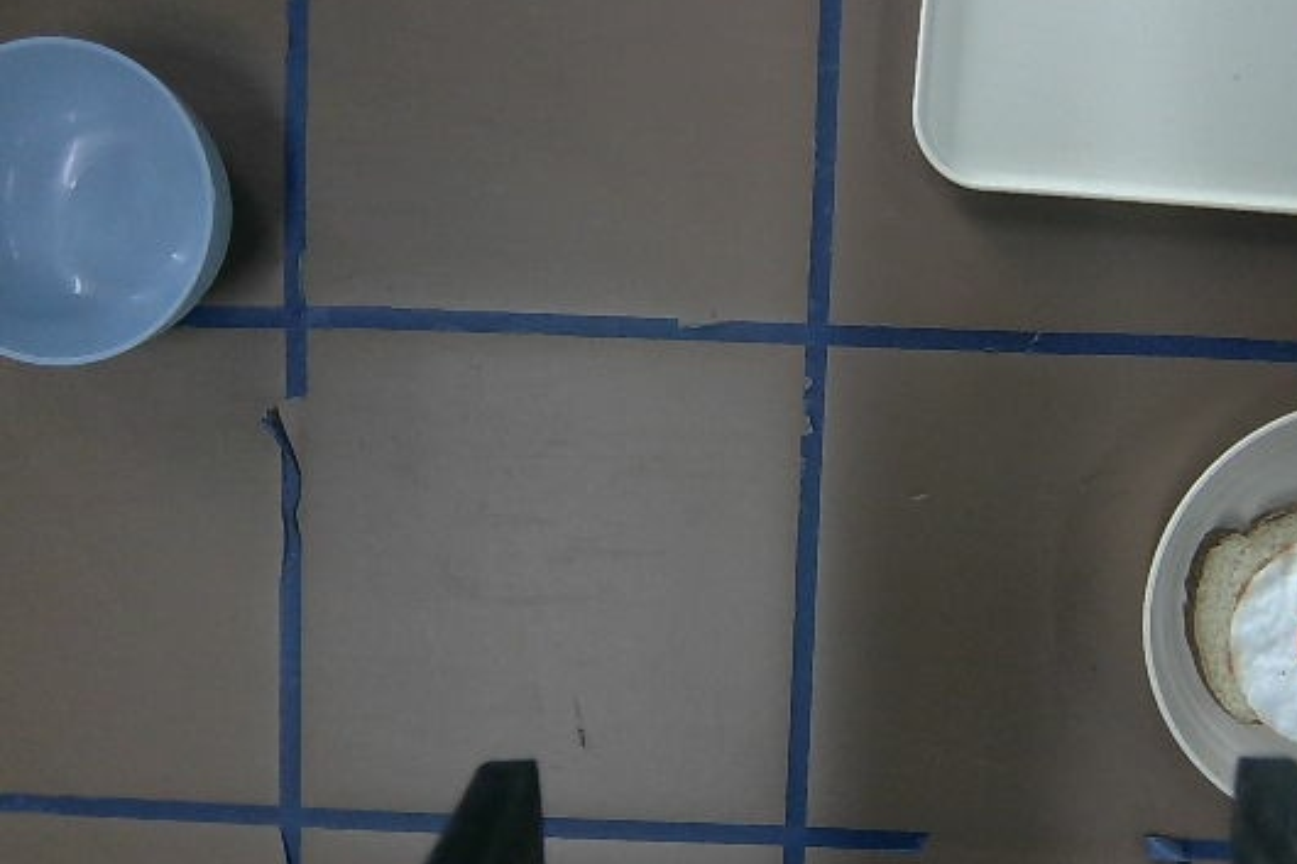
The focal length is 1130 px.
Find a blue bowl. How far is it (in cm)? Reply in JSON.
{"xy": [116, 211], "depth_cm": 51.0}
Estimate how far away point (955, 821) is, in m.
0.538
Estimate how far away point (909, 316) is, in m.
0.522
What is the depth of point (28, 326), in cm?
49.1
